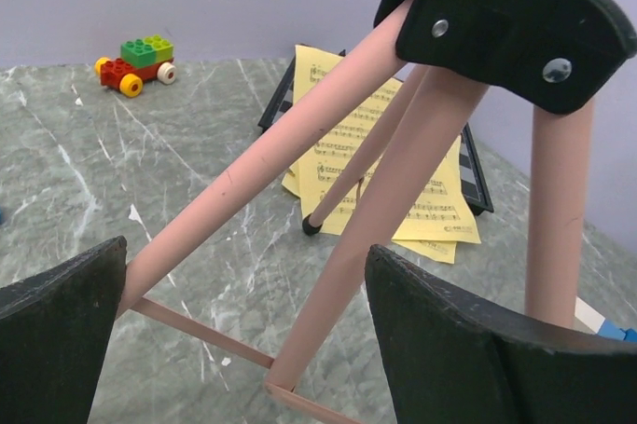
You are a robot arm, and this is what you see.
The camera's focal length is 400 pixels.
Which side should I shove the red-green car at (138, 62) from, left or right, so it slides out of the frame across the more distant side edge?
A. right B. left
B
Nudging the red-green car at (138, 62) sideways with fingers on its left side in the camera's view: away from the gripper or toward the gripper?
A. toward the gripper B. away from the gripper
A
